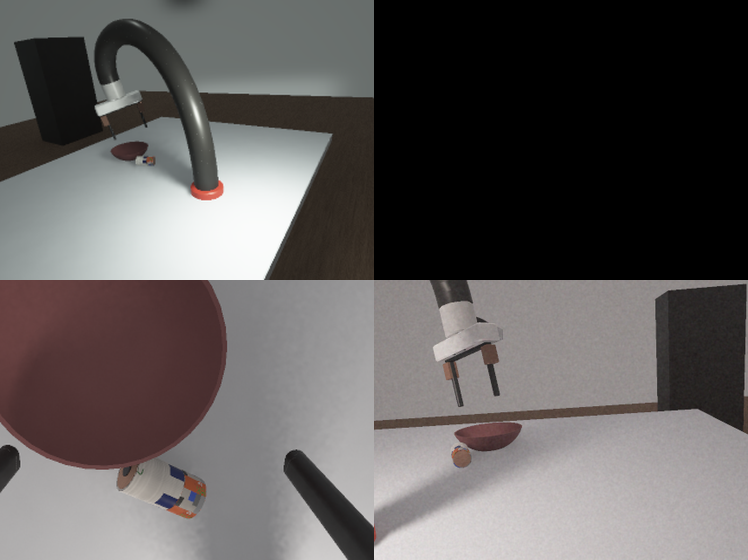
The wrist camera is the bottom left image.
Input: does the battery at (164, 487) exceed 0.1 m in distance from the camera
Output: Yes.
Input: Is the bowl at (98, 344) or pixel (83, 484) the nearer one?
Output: The bowl at (98, 344).
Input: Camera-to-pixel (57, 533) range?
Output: ~0.254 m.
